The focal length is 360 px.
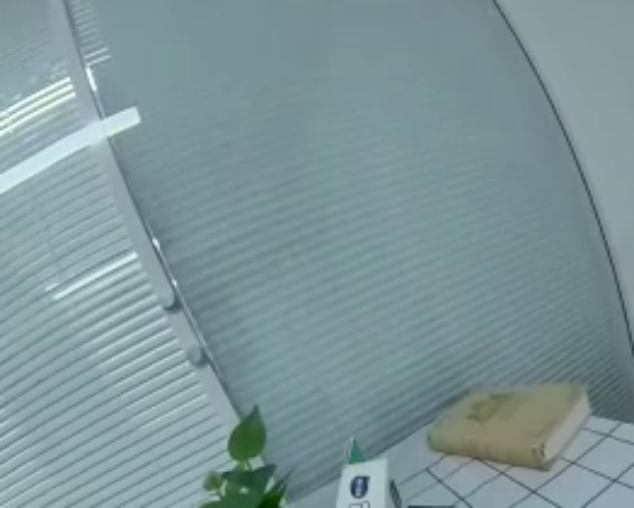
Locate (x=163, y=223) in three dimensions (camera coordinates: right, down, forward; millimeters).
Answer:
(-281, -65, 685)

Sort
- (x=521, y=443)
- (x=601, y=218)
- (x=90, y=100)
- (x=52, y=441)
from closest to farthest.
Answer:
(x=521, y=443), (x=52, y=441), (x=90, y=100), (x=601, y=218)

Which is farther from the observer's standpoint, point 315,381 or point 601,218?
point 601,218

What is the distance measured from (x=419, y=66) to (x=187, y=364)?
0.838 m

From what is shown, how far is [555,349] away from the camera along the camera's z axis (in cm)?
79.3

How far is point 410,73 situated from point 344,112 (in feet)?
0.680

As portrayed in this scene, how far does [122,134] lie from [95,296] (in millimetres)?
317

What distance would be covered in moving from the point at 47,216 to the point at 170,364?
37.4cm

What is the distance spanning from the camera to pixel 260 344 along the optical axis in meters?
0.663

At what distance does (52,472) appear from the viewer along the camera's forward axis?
52.8 centimetres

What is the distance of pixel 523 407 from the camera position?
450 mm

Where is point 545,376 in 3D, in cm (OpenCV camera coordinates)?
(57.0, 26.9, 77.1)

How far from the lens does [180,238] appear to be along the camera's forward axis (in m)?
0.684

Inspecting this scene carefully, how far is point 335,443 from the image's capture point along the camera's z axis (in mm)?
642

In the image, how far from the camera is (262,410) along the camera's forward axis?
633 mm

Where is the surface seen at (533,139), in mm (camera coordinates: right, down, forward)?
(549, -334, 913)

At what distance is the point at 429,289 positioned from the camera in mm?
754

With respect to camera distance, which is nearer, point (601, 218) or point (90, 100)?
point (90, 100)

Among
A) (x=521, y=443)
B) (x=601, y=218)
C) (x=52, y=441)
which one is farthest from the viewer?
(x=601, y=218)

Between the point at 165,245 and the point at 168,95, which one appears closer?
the point at 165,245

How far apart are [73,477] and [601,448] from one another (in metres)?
0.873

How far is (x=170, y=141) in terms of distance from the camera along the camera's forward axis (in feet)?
2.378

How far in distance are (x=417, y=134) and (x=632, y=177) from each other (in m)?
0.577
